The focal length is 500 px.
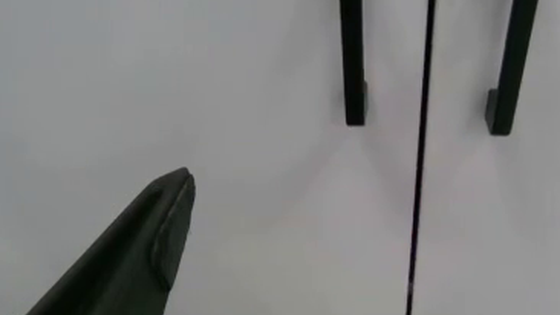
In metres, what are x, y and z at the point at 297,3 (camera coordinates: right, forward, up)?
(0.010, 0.268, 0.080)

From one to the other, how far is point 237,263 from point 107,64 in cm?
17.0

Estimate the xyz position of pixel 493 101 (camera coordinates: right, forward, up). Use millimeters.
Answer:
(113, 256, 30)

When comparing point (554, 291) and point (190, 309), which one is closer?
point (554, 291)

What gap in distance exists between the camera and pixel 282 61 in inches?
11.36

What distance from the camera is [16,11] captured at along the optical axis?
305 millimetres

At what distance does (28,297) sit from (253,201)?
0.265 metres

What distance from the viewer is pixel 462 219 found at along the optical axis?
319 mm

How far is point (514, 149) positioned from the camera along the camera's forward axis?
282 millimetres

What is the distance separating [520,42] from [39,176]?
1.080 feet

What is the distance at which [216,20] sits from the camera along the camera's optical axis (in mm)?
283

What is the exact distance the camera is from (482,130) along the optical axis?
0.920ft

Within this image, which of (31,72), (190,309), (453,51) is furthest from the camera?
(190,309)

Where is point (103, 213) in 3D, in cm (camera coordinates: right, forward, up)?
(-12.9, 39.0, -4.2)

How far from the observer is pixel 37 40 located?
314mm

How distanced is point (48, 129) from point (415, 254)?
26.2 cm

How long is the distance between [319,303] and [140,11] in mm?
248

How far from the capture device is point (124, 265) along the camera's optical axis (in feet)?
0.315

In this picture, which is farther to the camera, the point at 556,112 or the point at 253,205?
the point at 253,205

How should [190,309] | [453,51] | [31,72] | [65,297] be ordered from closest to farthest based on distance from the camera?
1. [65,297]
2. [453,51]
3. [31,72]
4. [190,309]

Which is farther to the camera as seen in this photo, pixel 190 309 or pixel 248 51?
pixel 190 309

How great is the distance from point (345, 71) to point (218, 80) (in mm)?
80

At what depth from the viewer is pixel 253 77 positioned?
0.976 ft
